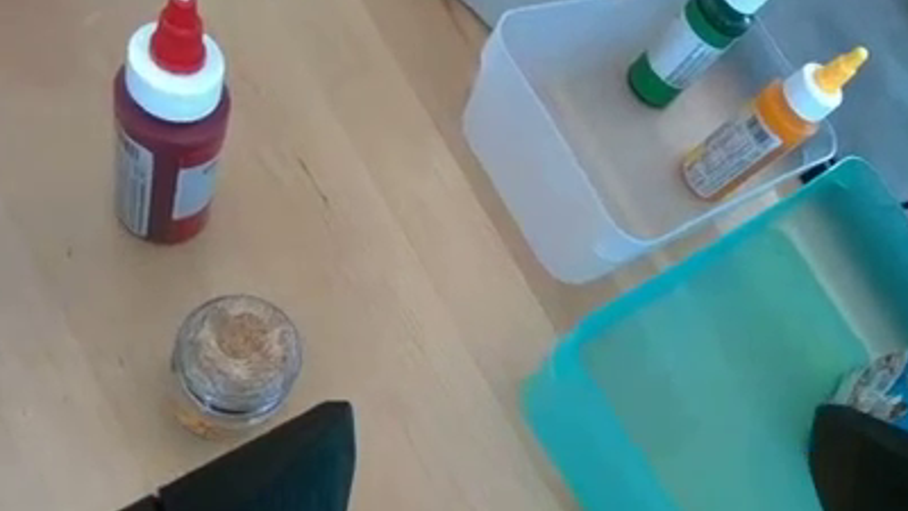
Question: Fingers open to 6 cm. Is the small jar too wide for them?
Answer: No

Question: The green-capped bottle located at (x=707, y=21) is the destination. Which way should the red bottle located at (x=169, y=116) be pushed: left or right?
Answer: right

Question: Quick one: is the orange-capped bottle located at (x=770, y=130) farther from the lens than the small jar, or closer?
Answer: farther

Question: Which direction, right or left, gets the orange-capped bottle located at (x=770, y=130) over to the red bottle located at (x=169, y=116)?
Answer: left

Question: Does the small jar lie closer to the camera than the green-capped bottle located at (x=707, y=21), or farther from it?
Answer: closer

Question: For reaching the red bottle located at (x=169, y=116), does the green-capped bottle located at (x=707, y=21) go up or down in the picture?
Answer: down

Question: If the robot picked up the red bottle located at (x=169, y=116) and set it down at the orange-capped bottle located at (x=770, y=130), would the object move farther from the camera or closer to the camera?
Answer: farther

